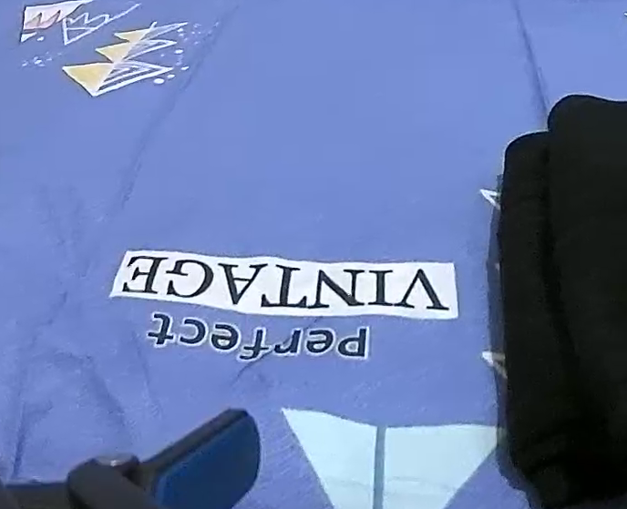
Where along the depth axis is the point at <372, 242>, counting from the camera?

34.5 centimeters

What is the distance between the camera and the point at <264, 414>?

26.4 centimeters

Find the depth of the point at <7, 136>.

43.3 centimeters

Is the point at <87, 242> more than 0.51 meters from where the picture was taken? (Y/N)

N

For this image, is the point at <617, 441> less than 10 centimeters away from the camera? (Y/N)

N

